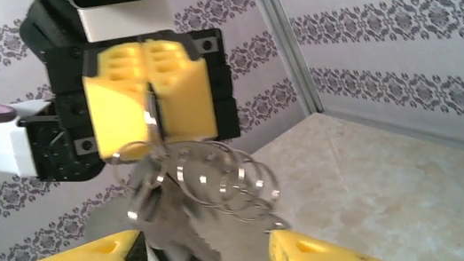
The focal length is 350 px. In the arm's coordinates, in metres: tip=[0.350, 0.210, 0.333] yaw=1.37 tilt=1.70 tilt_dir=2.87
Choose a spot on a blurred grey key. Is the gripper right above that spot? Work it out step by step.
Blurred grey key: pixel (177, 223)
Spot straight below the gripper: below the picture
Gap right in the picture ≈ -0.011 m
Gap up in the picture ≈ 0.020 m
Picture right, in the arm's axes = (cos(yaw), sin(yaw)) = (cos(1.37), sin(1.37)) = (0.199, 0.980)
Picture up, in the arm's axes = (-sin(yaw), cos(yaw)) = (-0.980, 0.199)
Move = gap right * picture right + gap up * picture up = -0.011 * (0.199, 0.980) + 0.020 * (-0.980, 0.199) = (-0.022, -0.007) m
Target = tip + move = (0.350, 0.210) + (-0.022, -0.007) = (0.328, 0.203) m
Distance to move = sqrt((-0.022)^2 + (-0.007)^2) = 0.023 m
Lined up (within 0.02 m)? 0.023 >= 0.02, so no
